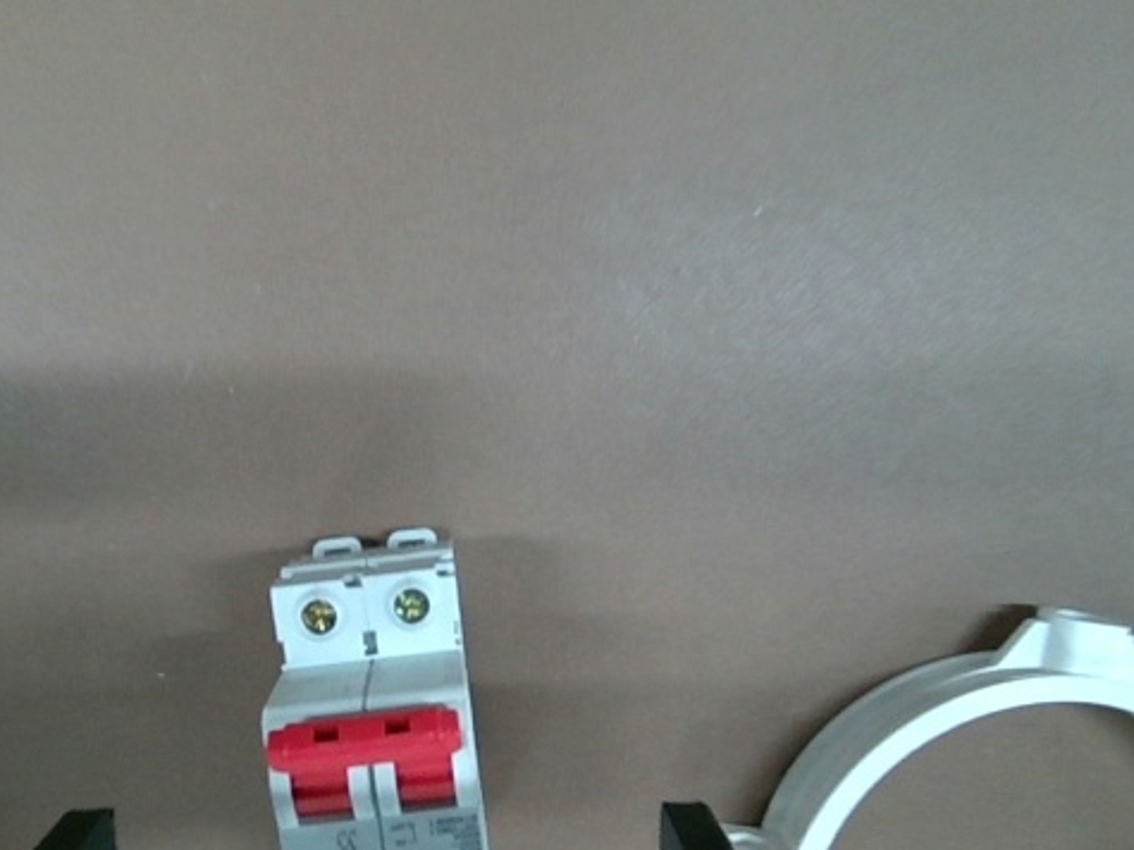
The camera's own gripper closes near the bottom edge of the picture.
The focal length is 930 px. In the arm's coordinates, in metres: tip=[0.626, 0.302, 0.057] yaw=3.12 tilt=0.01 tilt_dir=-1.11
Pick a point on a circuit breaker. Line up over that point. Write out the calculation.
Circuit breaker: pixel (378, 746)
Going straight down, the gripper lands at: (389, 822)
Gap right in the picture ≈ 0.000 m
Gap up in the picture ≈ 0.021 m
Picture right, in the arm's axes = (cos(yaw), sin(yaw)) = (cos(3.12), sin(3.12)) = (-1.000, 0.022)
Picture up, in the arm's axes = (-sin(yaw), cos(yaw)) = (-0.022, -1.000)
Move = gap right × picture right + gap up × picture up = 0.000 × (-1.000, 0.022) + 0.021 × (-0.022, -1.000) = (0.000, -0.021) m
Goal = tip + move = (0.626, 0.302) + (0.000, -0.021) = (0.626, 0.281) m
Distance to move = √(0.000² + (-0.021)²) = 0.021 m
Lined up before the move (within 0.02 m)? 0.021 ≥ 0.02, so no
